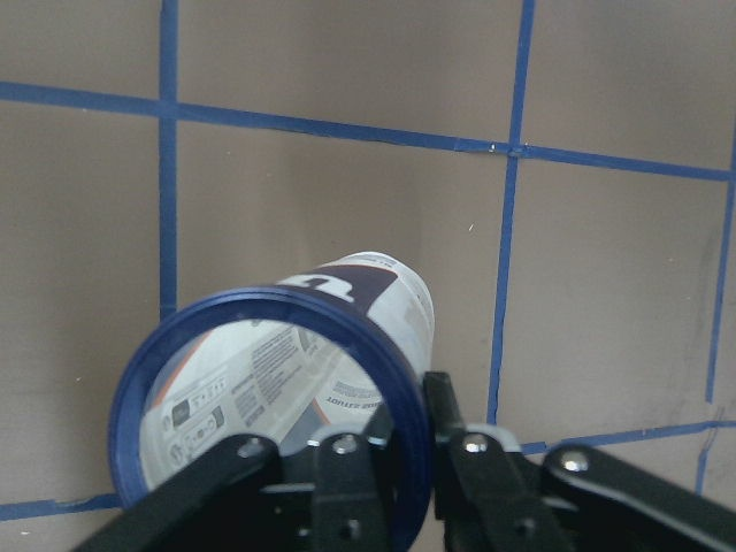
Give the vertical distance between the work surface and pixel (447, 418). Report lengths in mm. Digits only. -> 239
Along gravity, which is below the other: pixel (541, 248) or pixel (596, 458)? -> pixel (541, 248)
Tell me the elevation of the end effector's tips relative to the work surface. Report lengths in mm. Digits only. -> 209
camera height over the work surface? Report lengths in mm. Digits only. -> 348
